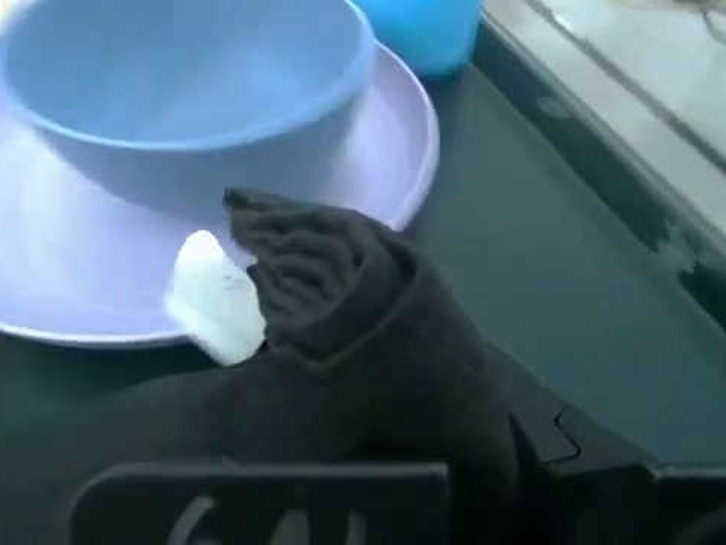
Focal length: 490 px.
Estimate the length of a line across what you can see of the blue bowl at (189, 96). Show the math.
True size ~ 12.4 cm
Edge pixels: (12, 107), (354, 107)
Apparent size = 354 - 12 = 342 px
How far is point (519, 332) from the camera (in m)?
0.236
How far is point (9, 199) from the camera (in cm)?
23.6
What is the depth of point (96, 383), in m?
0.200
